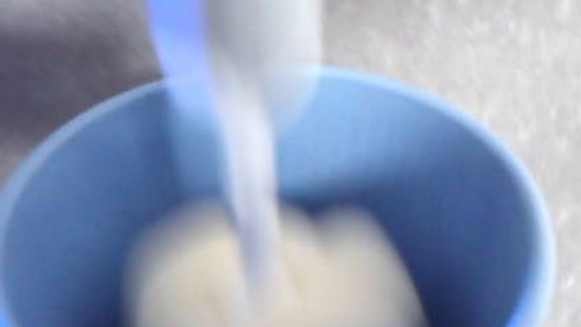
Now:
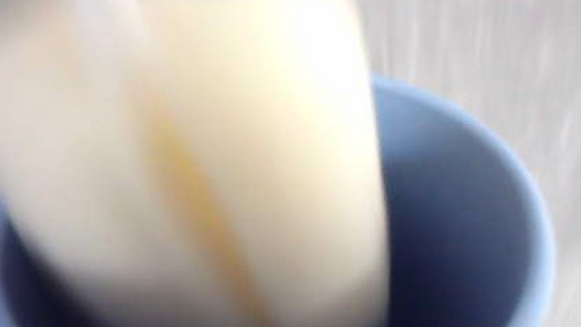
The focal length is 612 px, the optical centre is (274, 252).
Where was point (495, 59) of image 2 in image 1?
hidden
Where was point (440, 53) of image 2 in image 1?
hidden
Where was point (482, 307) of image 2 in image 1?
on the gripper
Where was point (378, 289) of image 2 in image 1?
out of view
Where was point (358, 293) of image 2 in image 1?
out of view
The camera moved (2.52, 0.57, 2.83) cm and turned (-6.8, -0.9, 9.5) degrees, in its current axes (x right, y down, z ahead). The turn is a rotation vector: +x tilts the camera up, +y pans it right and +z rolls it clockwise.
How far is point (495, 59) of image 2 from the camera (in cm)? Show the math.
Same point in image 1: hidden, so can't triangulate
Depth by eye ~ 31.6 cm
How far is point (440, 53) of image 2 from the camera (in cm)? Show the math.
Same point in image 1: hidden, so can't triangulate
Depth by eye ~ 27.7 cm
